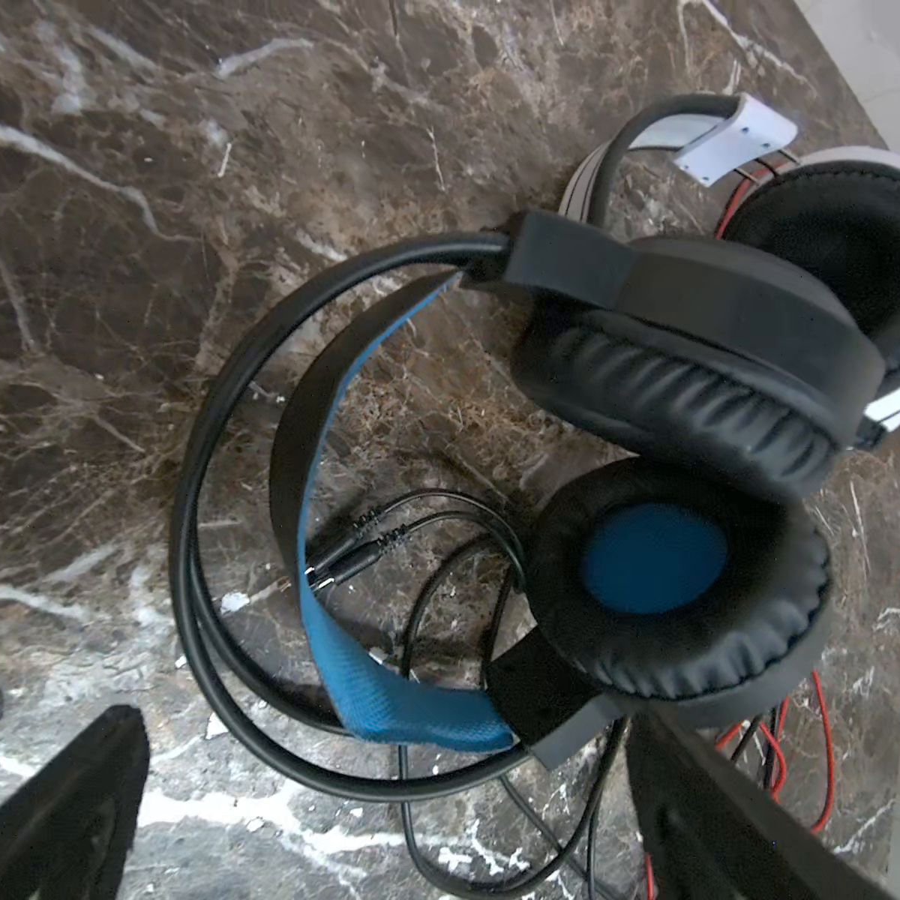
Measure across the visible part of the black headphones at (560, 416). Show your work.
Physical span ≈ 16.5 cm
Opposite edges: (527, 211), (611, 718)
Span in pixels = √((611 - 527)² + (718 - 211)²) = 514 px
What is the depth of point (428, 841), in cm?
22.0
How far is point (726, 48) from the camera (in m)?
0.333
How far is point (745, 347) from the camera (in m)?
0.135
